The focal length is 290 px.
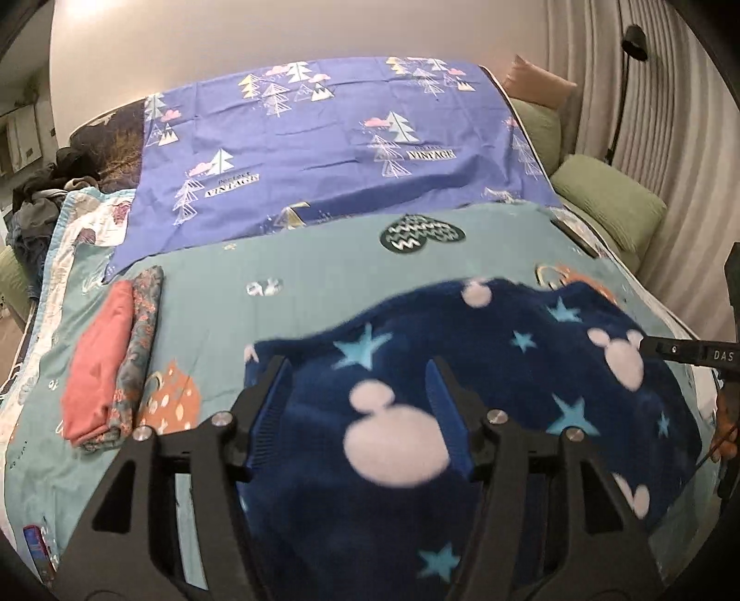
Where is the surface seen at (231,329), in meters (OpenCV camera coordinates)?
(-0.145, 0.043, 0.304)

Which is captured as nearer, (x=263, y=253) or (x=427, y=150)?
(x=263, y=253)

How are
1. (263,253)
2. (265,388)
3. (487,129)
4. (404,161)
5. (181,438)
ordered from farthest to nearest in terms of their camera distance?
1. (487,129)
2. (404,161)
3. (263,253)
4. (265,388)
5. (181,438)

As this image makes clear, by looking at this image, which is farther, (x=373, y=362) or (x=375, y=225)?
(x=375, y=225)

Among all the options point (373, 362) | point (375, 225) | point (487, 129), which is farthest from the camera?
point (487, 129)

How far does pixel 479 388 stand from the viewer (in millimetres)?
180

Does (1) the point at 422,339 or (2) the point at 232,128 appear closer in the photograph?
(1) the point at 422,339

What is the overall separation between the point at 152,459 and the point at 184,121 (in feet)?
3.757

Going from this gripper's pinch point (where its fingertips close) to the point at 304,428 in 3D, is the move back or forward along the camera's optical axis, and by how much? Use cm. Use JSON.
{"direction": "forward", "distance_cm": 4.1}

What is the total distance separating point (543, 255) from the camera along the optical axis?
1.383 feet

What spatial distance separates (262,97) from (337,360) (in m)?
1.015

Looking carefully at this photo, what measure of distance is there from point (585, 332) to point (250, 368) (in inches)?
13.05

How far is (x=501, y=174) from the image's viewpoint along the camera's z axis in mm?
805

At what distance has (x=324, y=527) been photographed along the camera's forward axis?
117 mm

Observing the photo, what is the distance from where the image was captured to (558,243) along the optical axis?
1.603 ft

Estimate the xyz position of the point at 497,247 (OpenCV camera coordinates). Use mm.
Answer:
(230, -74, 424)

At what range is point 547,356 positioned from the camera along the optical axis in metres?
0.199

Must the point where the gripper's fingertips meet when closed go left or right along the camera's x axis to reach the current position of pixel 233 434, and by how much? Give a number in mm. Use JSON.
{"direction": "left", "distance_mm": 40}

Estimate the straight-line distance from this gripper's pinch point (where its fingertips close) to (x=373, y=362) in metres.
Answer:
0.091

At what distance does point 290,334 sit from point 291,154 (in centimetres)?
64.8

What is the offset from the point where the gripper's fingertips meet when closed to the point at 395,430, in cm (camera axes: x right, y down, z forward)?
(2.4, 5.2, 3.4)

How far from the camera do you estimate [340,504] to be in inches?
5.06

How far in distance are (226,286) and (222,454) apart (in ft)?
1.117

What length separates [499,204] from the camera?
620 millimetres

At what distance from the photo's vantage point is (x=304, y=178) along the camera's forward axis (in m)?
0.688

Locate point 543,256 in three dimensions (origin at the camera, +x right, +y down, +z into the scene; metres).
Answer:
(0.324, -0.062, 0.418)

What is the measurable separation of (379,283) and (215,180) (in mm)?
659
